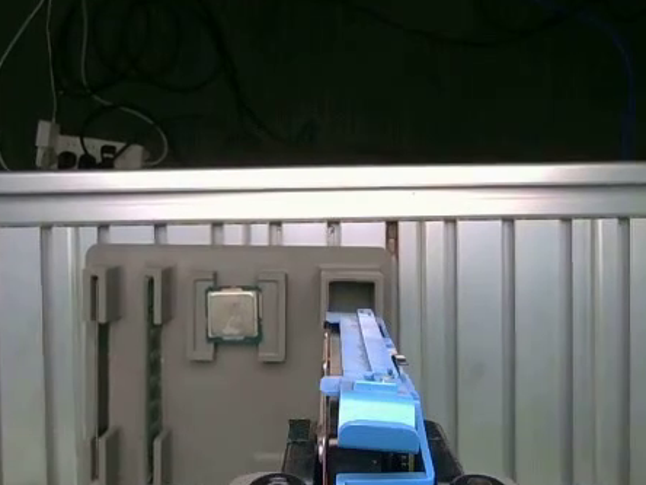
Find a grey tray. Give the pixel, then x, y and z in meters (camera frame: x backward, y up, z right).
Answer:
(181,420), at (-0.396, -0.120, -0.096)

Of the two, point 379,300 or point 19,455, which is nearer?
point 379,300

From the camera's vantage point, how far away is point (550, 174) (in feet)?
1.275

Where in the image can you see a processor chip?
[234,313]

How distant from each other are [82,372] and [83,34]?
1.056 m

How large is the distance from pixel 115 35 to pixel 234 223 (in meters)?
1.016

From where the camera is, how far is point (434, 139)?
3.976 feet

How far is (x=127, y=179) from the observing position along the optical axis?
39.7 centimetres

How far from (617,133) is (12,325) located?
1.198 m

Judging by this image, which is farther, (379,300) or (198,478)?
(198,478)

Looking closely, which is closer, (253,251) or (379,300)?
(379,300)

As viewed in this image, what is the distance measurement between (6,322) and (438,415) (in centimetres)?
30.7

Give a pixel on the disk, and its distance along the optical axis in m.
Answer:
(368, 404), 0.138 m

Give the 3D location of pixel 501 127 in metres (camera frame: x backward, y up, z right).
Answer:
(-1.208, 0.245, 0.379)

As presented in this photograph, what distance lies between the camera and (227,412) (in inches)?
15.53

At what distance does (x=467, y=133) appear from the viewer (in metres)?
1.210

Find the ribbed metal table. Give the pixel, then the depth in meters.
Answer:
(597, 347), 0.395 meters

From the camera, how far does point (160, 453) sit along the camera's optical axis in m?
0.377

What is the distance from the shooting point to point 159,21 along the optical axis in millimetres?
1223

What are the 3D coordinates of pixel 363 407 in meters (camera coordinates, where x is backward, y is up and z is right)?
(-0.136, -0.039, 0.009)

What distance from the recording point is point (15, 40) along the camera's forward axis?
1245 millimetres
